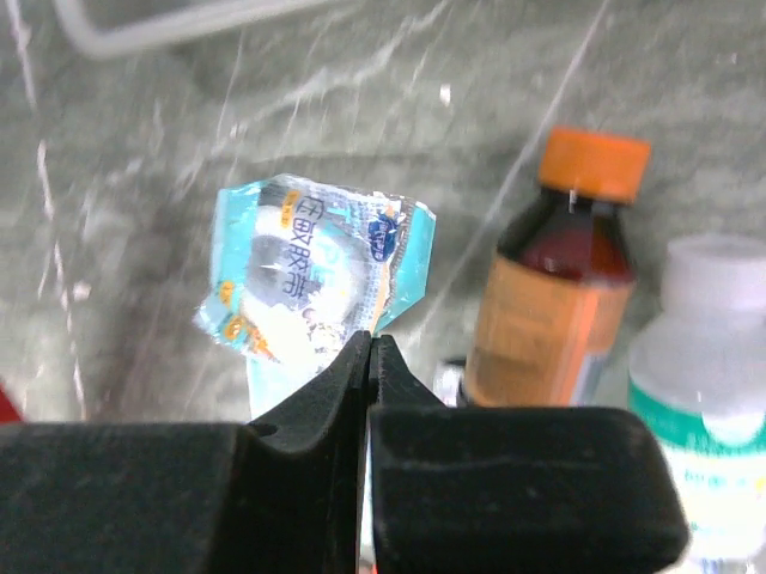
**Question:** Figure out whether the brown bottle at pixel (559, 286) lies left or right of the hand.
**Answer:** Horizontally, the brown bottle at pixel (559, 286) is offset from the gripper to the right.

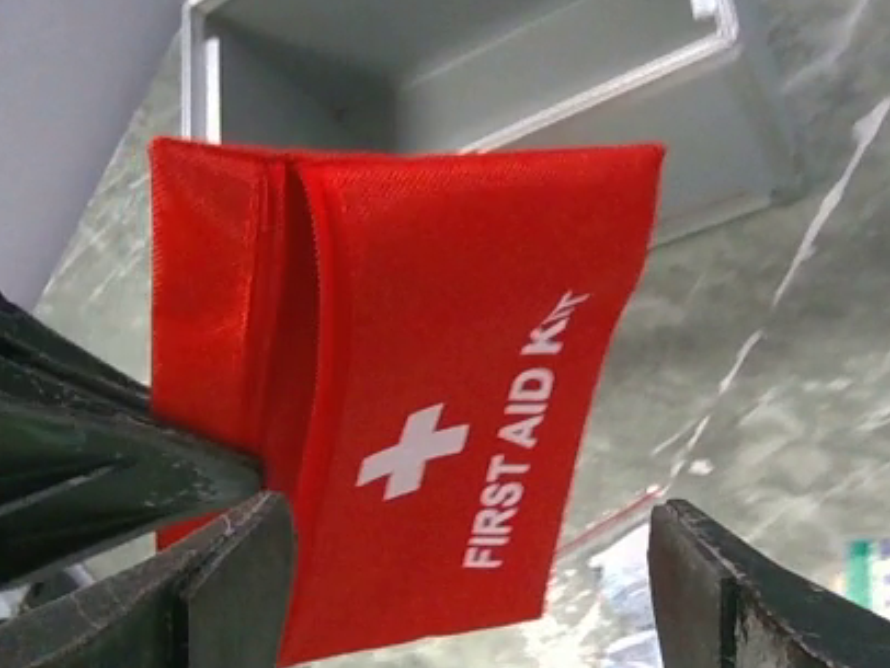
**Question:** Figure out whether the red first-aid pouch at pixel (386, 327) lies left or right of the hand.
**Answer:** Horizontally, the red first-aid pouch at pixel (386, 327) is offset from the gripper to the left.

